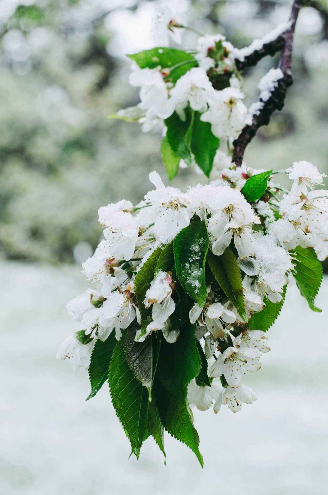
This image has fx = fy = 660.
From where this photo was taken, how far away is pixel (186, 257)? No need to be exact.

About 0.32 meters.

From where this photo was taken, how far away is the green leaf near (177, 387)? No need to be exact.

About 0.32 meters.

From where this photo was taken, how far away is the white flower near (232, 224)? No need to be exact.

About 0.31 meters.

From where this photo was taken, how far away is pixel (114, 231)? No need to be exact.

About 0.33 meters.

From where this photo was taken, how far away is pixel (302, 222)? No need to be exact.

About 0.33 meters.

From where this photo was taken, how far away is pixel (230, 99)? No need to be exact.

About 0.41 meters.

